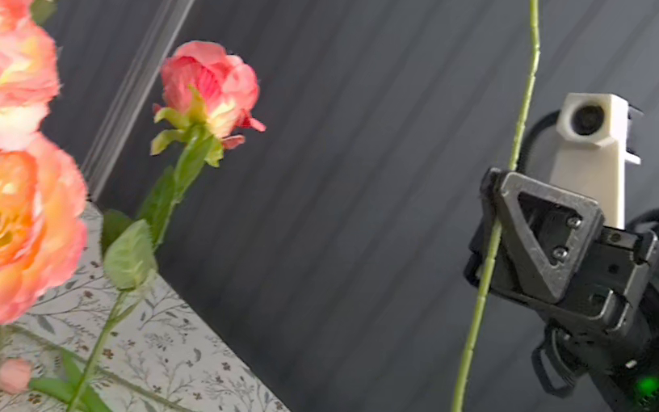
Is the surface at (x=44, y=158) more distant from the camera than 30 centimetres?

No.

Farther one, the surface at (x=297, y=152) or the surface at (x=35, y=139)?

The surface at (x=297, y=152).

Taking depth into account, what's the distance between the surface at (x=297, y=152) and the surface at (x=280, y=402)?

36.5 centimetres.

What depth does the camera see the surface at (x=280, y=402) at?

85.7 centimetres.

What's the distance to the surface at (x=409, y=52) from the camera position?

81.1 centimetres.

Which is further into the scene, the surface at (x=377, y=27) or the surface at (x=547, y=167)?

The surface at (x=377, y=27).

